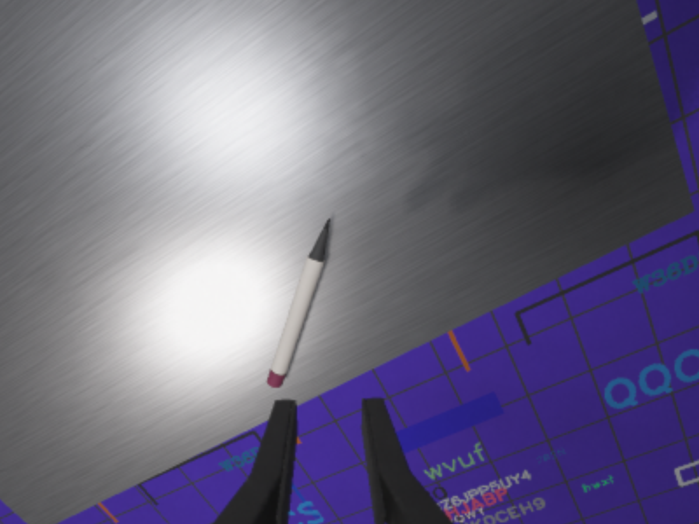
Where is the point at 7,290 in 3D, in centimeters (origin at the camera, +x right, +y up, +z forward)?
(-23.2, -2.1, 20.7)

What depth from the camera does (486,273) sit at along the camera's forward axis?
216mm

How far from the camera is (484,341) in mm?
229

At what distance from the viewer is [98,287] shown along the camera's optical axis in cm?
20.8

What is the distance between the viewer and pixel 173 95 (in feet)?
0.607

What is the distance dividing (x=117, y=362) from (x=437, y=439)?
24.4cm

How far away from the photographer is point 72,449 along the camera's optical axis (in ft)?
0.779

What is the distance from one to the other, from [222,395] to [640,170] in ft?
0.992

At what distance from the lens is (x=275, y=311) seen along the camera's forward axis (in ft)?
0.712

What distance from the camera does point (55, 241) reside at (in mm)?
201

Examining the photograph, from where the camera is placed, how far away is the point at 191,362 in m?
0.223

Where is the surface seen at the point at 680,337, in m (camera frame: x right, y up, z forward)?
(0.222, -0.053, 0.234)

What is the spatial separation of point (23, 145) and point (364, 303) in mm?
227

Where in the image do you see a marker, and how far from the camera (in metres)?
[297,310], 0.205 metres
